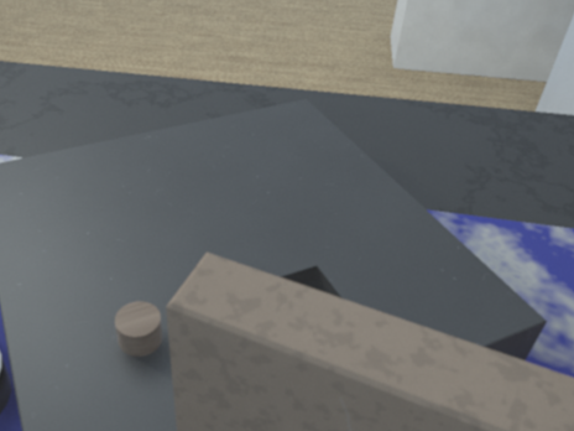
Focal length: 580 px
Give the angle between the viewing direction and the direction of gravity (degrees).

51 deg.

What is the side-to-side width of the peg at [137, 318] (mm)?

16 mm.

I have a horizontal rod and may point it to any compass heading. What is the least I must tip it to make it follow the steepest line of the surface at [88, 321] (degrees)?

0 deg.

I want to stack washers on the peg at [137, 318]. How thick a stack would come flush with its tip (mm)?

11 mm.

